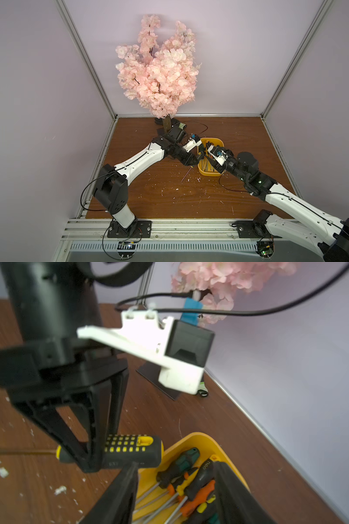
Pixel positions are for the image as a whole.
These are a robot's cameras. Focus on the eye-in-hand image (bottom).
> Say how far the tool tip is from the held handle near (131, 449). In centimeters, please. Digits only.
6.2
